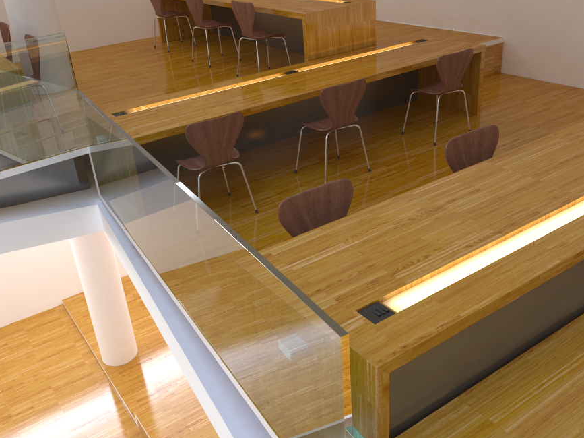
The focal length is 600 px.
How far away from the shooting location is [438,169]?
4.31m

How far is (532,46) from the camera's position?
19.9 ft

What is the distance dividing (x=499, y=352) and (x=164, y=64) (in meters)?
5.22

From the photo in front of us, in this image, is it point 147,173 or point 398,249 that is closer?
point 398,249

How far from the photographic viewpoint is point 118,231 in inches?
159

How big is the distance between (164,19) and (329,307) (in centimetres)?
577

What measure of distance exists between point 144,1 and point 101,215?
4.39m

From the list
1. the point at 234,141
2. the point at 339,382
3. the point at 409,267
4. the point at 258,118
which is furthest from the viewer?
the point at 258,118

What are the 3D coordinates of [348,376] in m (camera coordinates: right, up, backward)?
(0.15, -0.42, -1.61)

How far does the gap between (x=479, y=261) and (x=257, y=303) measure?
802 mm

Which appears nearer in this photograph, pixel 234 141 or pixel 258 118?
pixel 234 141

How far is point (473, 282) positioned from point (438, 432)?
492 millimetres

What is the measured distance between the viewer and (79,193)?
14.6ft

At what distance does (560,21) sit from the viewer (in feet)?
18.8

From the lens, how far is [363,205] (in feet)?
12.8

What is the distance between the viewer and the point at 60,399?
6.78 metres

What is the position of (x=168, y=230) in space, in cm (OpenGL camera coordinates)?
(-58, -5, -282)

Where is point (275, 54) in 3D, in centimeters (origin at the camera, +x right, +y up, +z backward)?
(-17, 175, -637)

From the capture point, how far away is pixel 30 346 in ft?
25.2

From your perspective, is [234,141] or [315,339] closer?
[315,339]

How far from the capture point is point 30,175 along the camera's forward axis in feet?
13.9

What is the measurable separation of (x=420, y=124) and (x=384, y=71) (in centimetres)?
86

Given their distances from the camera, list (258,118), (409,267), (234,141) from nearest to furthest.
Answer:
(409,267)
(234,141)
(258,118)
